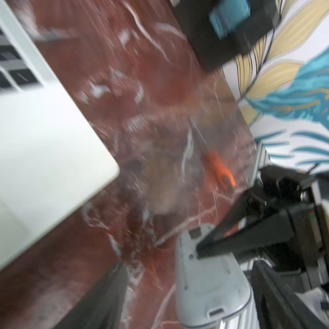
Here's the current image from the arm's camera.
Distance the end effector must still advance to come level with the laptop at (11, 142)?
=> 2.4 inches
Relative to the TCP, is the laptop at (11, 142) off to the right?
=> No
